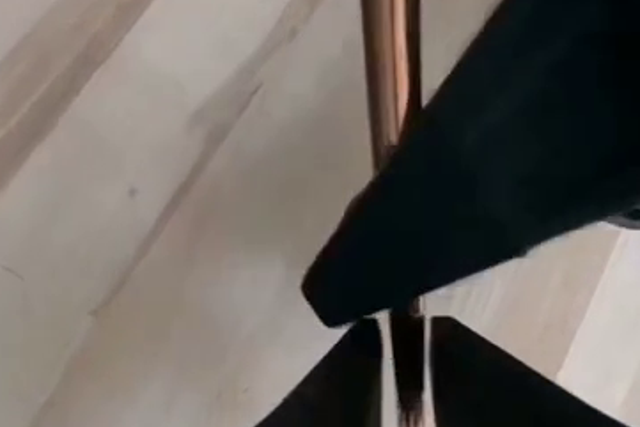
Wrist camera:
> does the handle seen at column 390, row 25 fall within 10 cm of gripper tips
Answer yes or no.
Yes.
